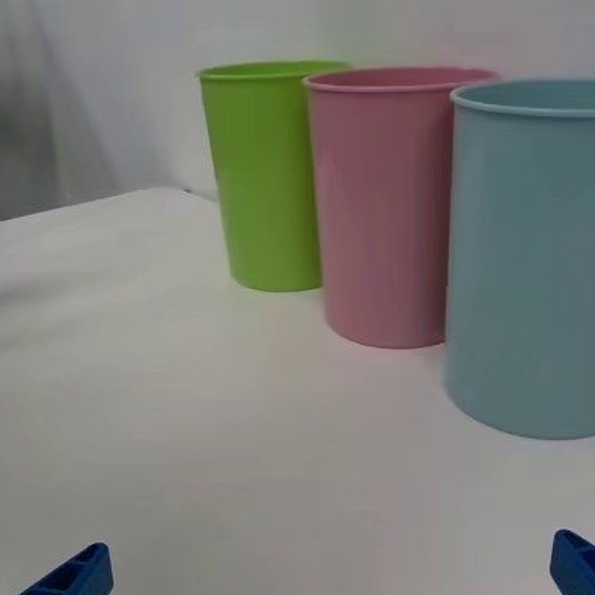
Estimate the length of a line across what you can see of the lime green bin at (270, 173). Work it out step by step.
Actual span ≈ 26.8 cm
Edge pixels: (273, 62), (273, 291)
Span in pixels = 291 − 62 = 229 px
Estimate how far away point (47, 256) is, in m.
0.810
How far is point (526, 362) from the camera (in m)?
0.404
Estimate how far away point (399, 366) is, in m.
0.526
